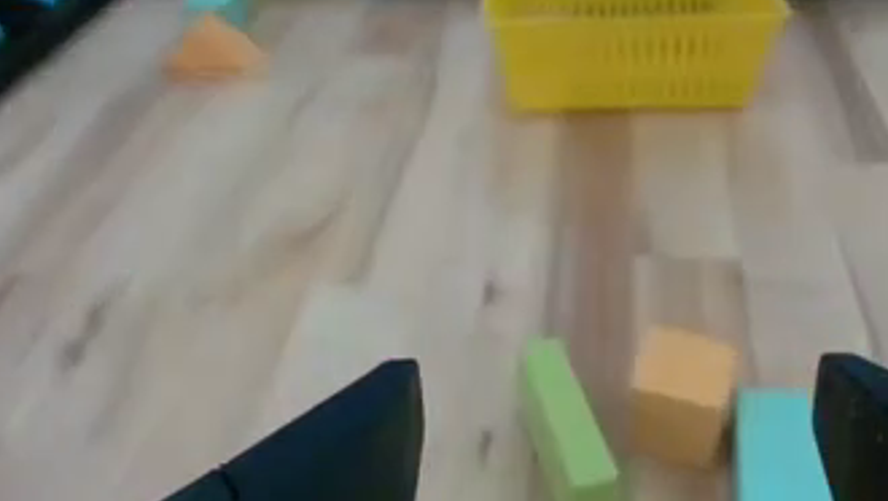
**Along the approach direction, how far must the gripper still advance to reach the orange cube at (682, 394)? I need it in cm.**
About 13.8 centimeters.

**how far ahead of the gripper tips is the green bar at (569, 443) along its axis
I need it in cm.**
About 12.3 centimeters.

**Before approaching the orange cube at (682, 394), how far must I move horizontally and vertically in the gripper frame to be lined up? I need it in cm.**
Right by 3.4 centimeters; down by 7.8 centimeters.

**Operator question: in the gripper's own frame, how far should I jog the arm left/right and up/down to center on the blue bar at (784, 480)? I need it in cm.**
Right by 6.3 centimeters; down by 9.8 centimeters.

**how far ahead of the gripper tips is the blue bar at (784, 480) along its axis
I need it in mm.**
About 122 millimeters.

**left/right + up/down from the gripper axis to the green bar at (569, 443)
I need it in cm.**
Left by 0.1 centimeters; down by 8.5 centimeters.

